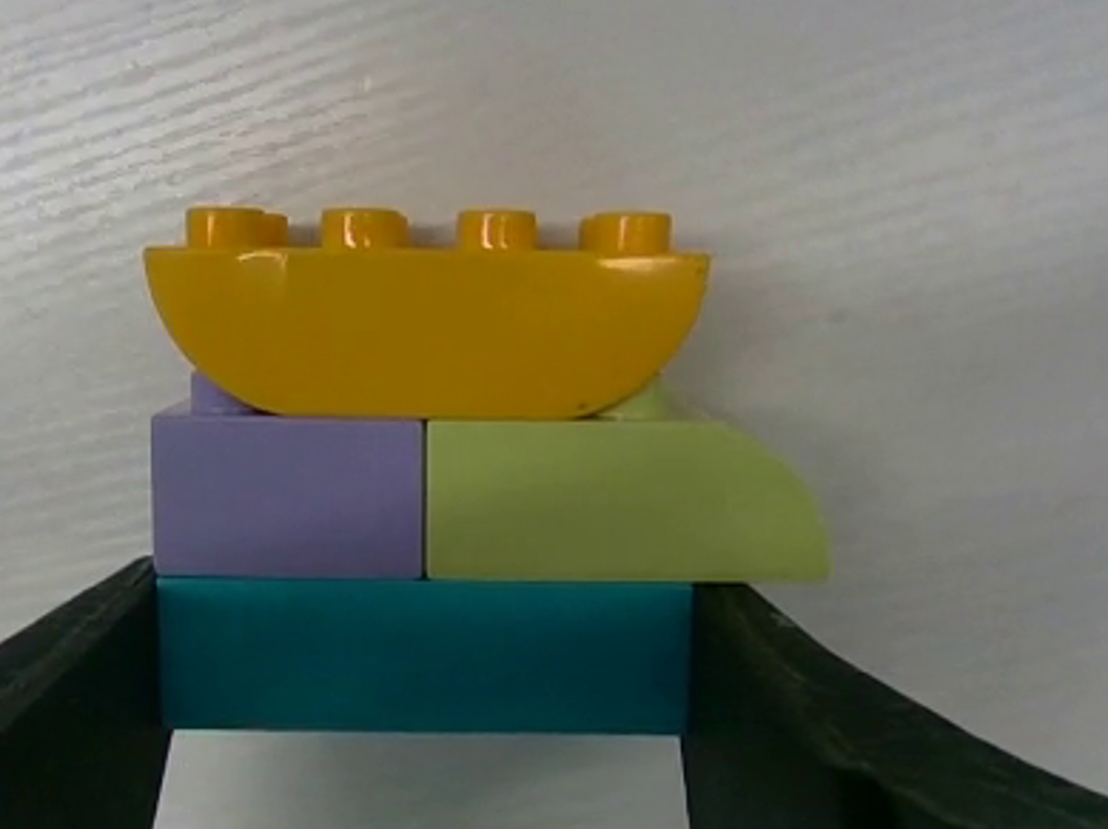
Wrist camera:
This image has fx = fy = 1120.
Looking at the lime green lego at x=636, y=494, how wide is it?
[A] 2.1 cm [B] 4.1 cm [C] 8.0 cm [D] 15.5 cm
A
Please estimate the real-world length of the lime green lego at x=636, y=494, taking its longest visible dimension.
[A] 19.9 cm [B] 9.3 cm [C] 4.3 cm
C
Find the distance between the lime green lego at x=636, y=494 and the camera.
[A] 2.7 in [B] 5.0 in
B
